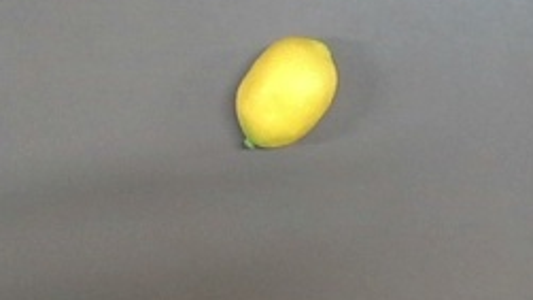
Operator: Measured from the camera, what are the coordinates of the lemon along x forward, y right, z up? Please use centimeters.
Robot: (57.6, -0.6, 5.8)
